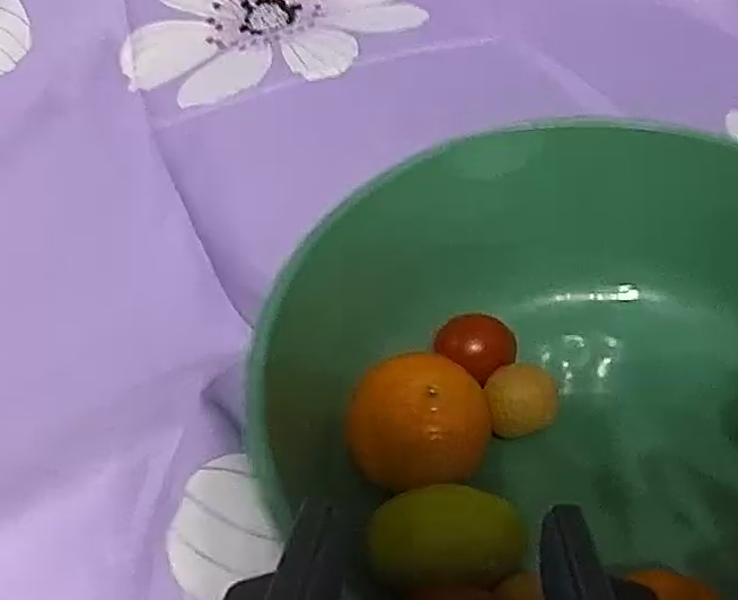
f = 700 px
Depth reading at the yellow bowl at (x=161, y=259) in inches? This image doesn't seem to have a yellow bowl in it.
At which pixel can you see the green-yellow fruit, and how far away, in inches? (x=445, y=537), 7.0 in
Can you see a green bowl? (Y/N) Y.
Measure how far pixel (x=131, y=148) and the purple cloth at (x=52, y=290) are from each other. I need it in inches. Somewhere around 4.5 in.
